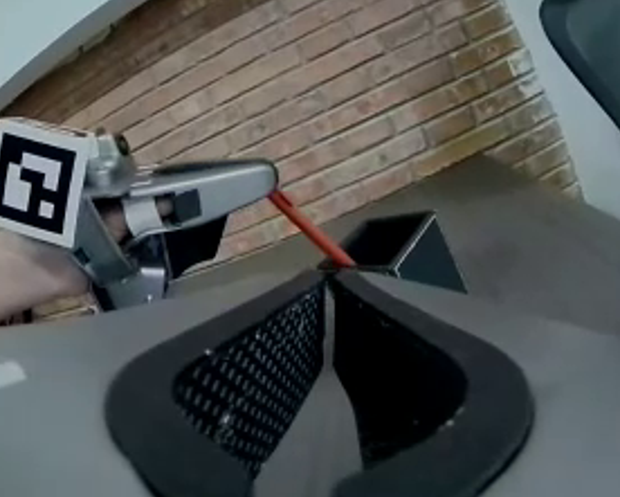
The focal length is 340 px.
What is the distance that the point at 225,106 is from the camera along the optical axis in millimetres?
728

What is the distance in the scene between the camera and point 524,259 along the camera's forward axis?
35.4cm

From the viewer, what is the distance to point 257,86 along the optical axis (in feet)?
2.287

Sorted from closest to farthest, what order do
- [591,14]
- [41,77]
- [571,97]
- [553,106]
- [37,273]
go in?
[37,273]
[591,14]
[571,97]
[553,106]
[41,77]

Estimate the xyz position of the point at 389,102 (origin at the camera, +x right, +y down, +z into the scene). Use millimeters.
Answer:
(174, -305, 670)

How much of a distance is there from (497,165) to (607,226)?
0.323 m

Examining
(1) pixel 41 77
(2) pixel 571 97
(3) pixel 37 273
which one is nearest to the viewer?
(3) pixel 37 273

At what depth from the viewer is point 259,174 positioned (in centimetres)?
23.6

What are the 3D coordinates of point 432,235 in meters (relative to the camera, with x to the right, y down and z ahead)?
(0.108, -0.008, 0.298)

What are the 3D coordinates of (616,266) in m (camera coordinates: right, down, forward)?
(0.277, 0.042, 0.262)

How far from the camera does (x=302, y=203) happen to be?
31.38 inches

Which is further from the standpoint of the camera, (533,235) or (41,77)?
(41,77)

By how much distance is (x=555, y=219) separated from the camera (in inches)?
14.59

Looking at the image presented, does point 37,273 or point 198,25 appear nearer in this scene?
point 37,273

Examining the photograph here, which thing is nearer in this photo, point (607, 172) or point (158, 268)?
point (158, 268)

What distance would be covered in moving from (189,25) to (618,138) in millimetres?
948

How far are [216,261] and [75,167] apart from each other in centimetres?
72.8

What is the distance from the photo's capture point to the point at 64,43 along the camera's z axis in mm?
623

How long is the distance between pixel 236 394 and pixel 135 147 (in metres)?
0.889

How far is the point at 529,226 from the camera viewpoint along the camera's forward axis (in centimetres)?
39.5

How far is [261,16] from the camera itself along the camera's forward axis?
0.627 metres

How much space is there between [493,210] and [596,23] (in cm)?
31.6

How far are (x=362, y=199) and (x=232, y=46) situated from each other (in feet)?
1.531
